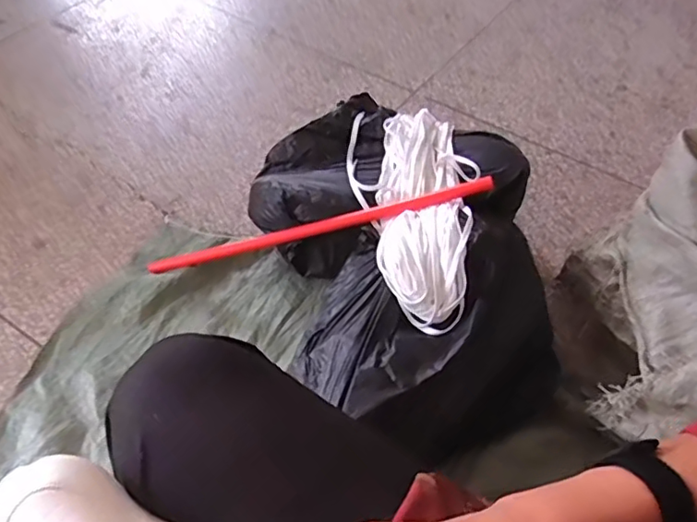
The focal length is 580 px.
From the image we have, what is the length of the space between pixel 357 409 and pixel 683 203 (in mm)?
520

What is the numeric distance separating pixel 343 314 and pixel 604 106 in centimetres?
100.3

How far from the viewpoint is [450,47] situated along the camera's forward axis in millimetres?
1563

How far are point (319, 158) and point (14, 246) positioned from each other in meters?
0.58

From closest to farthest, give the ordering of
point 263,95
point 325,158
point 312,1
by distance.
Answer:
point 325,158, point 263,95, point 312,1

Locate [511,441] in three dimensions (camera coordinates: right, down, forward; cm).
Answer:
(23.8, 26.3, 82.8)

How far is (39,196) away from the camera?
3.889 feet

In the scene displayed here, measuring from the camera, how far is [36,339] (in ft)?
3.24

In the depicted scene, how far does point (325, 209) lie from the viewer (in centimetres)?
96.4

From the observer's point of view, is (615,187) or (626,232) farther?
(615,187)

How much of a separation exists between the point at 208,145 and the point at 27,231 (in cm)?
39.2

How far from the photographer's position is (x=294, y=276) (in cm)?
106.6

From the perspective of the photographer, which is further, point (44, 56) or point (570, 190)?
point (44, 56)

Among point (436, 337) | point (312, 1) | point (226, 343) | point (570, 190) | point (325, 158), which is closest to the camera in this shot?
point (226, 343)

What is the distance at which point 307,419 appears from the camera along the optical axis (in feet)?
1.45

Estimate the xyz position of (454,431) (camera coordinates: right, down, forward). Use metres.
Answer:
(0.148, 0.237, 0.797)

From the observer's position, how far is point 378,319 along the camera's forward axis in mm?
774

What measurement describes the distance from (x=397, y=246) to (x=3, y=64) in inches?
47.43

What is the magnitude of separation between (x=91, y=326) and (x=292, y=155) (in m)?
0.45

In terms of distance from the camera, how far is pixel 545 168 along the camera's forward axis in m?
1.26

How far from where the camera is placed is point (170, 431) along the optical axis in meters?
0.41

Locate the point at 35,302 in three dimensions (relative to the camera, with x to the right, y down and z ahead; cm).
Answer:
(-53.0, 7.2, 102.9)

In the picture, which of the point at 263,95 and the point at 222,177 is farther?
the point at 263,95
